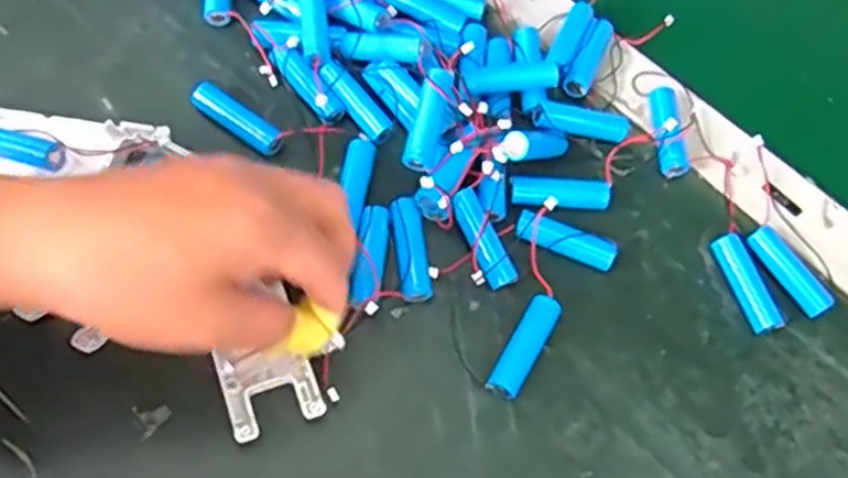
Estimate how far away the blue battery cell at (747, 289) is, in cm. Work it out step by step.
Endpoints: (722, 235), (772, 330)
True span: about 5.3 cm
Span in the image = sqrt((772 - 722)^2 + (330 - 235)^2) = 107 px
Focal length: about 790 px
Depth = focal length * true span / span in the image = 790 * 5.3 / 107 = 39.1 cm
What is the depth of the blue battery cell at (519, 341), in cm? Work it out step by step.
Endpoints: (552, 297), (498, 393)
True span: about 5.2 cm
Span in the image = sqrt((552 - 498)^2 + (393 - 297)^2) = 110 px
Depth = focal length * true span / span in the image = 790 * 5.2 / 110 = 37.3 cm
